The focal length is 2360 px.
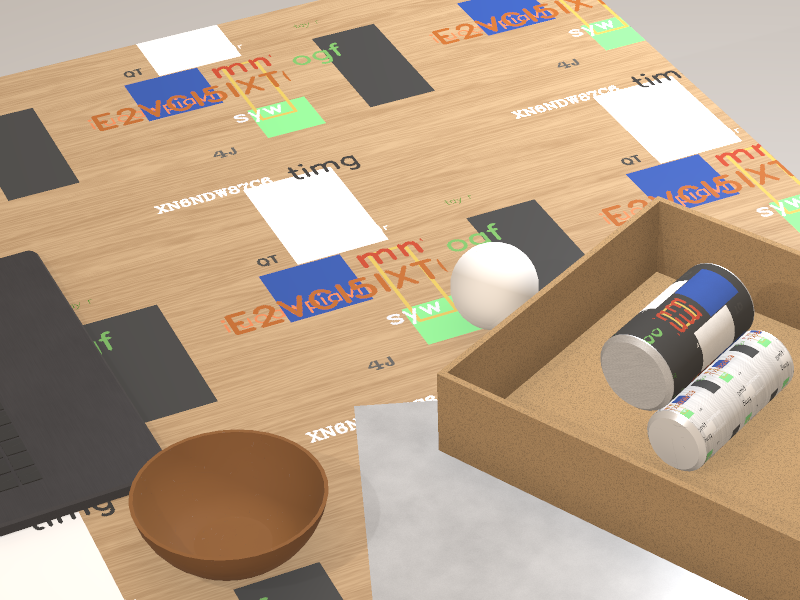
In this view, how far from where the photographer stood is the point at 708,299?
1.80m

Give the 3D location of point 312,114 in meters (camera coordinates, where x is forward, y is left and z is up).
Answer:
(2.230, 0.083, 0.175)

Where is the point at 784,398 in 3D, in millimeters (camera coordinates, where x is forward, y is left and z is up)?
(1857, -303, -78)

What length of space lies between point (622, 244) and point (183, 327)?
370 millimetres

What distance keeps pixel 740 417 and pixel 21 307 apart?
0.61 m

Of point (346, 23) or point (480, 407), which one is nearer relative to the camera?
point (480, 407)

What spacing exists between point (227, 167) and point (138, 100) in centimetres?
15.4

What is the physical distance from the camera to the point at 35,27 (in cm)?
382.8

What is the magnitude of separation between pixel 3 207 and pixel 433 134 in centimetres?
40.1

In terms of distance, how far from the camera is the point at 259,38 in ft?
7.71

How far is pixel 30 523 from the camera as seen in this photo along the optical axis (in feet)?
5.77

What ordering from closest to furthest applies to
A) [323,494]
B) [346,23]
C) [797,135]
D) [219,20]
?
[323,494], [346,23], [797,135], [219,20]

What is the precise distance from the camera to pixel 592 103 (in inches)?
87.85

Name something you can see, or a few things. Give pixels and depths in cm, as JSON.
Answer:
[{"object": "bowl", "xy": [229, 503], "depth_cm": 176.9}, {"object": "ball", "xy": [492, 283], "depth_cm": 189.8}]

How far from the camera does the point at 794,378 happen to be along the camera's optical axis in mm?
1877

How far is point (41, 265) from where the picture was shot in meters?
2.02

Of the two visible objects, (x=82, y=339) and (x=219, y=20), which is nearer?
(x=82, y=339)

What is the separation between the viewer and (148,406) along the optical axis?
187.8cm
